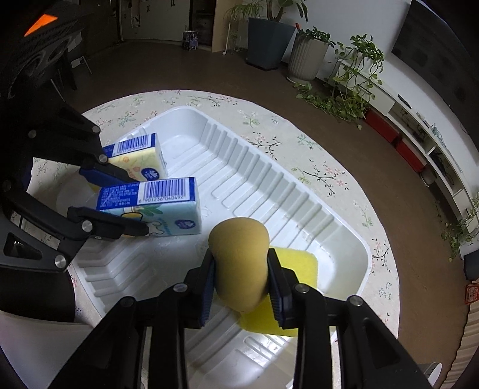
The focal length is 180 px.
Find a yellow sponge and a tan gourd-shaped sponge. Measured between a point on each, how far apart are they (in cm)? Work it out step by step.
Yellow sponge: at (260, 320), depth: about 11.4 cm
Tan gourd-shaped sponge: at (238, 242), depth: about 9.8 cm
Gap in the image plane: about 6.5 cm
Depth gap = 11.4 - 9.8 = 1.6 cm
Distance = sqrt(gap in the image plane^2 + depth gap^2) = sqrt(6.5^2 + 1.6^2) = 6.7 cm
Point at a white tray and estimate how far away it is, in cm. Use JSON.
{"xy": [240, 181], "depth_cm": 18.7}
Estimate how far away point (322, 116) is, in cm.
109.7
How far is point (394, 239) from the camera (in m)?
0.729
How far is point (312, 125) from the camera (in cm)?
102.4
